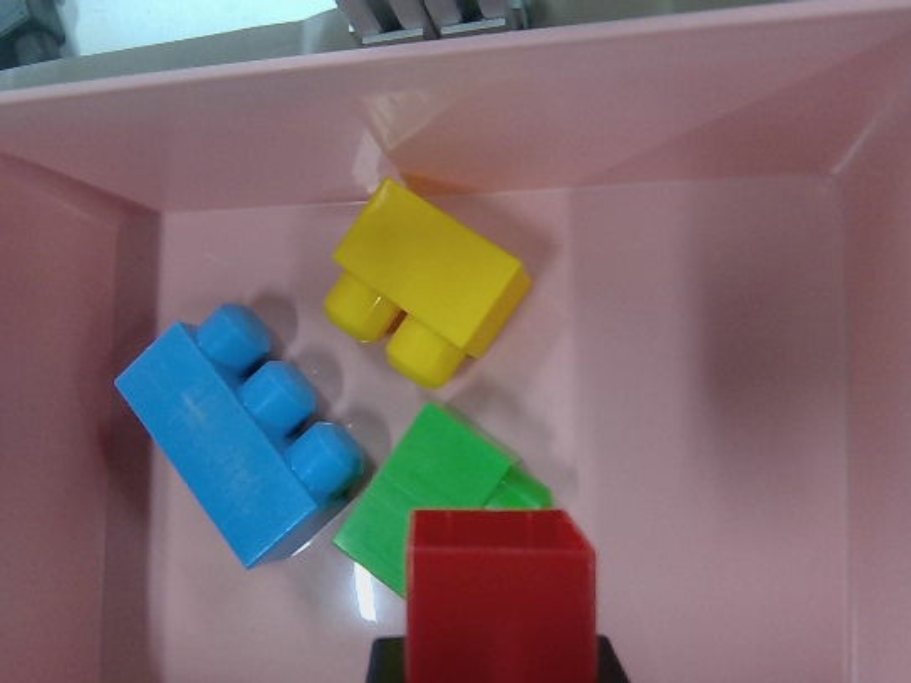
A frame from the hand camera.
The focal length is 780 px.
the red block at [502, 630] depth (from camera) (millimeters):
131
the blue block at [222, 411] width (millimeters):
59
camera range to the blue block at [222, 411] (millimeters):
292
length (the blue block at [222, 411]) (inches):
3.7
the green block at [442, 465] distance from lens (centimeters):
27.3
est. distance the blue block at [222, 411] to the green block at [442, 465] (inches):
3.4
